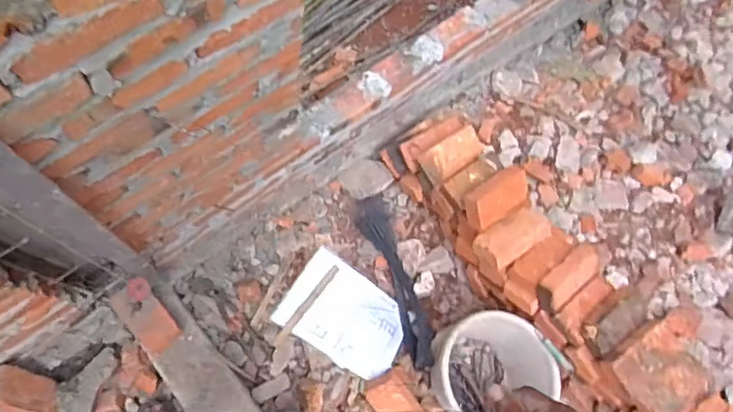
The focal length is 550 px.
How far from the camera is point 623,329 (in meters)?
1.15

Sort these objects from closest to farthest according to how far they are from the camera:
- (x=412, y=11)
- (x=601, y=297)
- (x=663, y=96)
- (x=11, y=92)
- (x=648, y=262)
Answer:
(x=11, y=92) < (x=601, y=297) < (x=648, y=262) < (x=663, y=96) < (x=412, y=11)

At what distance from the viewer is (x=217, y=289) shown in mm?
1332

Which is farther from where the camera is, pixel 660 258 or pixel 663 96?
pixel 663 96

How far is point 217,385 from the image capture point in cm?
124.1

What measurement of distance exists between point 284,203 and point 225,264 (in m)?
0.21

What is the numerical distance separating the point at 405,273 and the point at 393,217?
149 millimetres

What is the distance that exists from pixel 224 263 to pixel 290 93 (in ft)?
1.84

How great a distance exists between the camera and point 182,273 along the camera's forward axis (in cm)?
133.3

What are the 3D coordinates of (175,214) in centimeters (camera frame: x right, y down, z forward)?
(-37.2, 1.7, 107.6)

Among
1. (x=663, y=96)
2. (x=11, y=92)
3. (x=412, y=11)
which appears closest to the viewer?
(x=11, y=92)

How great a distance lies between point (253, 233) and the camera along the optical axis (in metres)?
1.36

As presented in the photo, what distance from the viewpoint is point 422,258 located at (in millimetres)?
1409

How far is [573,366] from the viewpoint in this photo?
1.19 metres

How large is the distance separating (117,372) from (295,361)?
1.294 ft

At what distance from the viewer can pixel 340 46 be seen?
2.08 meters

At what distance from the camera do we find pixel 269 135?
1.05 m

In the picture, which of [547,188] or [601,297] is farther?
[547,188]

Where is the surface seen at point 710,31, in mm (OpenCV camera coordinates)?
(1085, -550, 1745)

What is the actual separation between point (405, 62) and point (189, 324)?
2.669 ft

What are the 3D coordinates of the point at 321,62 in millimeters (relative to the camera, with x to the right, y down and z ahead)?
(-166, -526, 2033)

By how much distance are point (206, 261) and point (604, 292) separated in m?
0.91

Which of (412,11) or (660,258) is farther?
(412,11)
